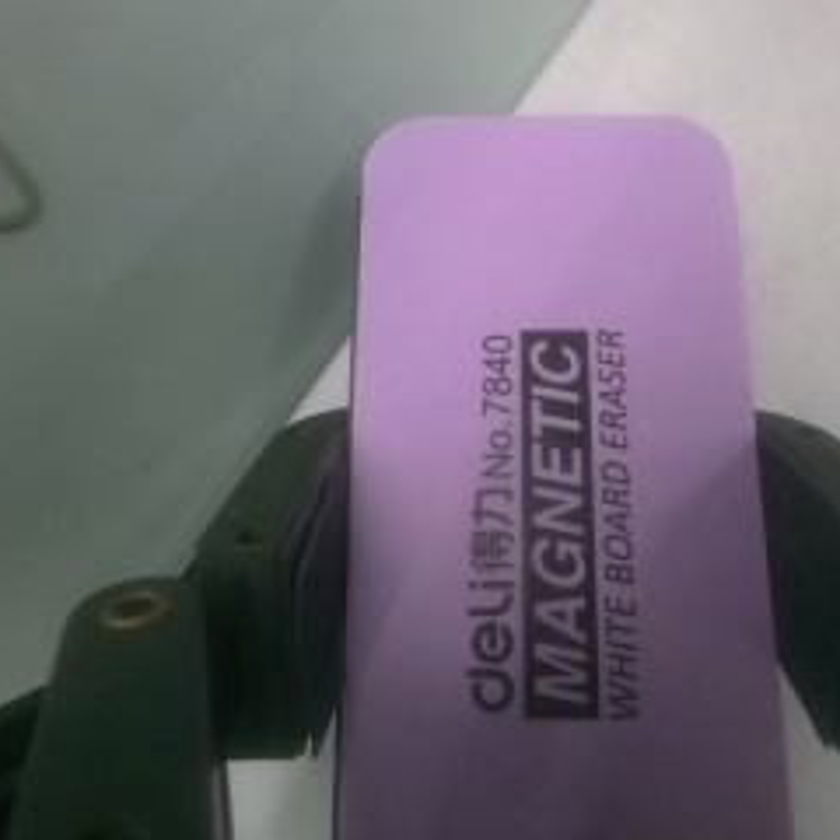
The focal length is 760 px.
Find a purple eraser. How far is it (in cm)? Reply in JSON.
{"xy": [561, 705], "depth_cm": 7.9}
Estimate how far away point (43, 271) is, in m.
0.085
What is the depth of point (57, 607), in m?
0.105
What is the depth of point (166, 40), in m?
0.085
